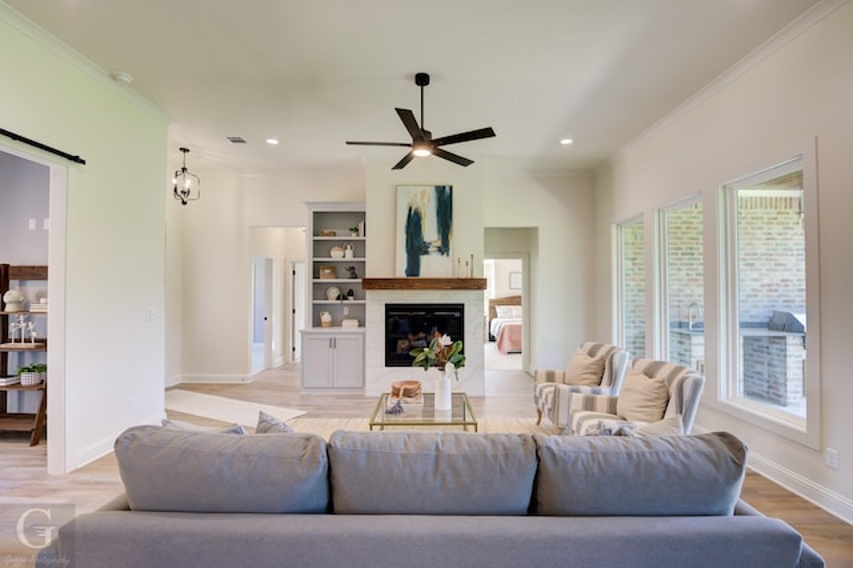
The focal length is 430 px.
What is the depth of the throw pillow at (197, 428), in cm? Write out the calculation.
Edge pixels: (161, 423), (245, 430)
Actual size ≈ 30.8 cm
Size in pixels = √((245 - 161)² + (430 - 423)²) = 84 px
Depth = focal length × actual size / size in pixels = 430 × 30.8 / 84 = 157.7 cm
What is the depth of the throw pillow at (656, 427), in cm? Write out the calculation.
Edge pixels: (634, 432), (682, 423)
Actual size ≈ 22.4 cm
Size in pixels = √((682 - 634)² + (432 - 423)²) = 49 px
Depth = focal length × actual size / size in pixels = 430 × 22.4 / 49 = 196.6 cm
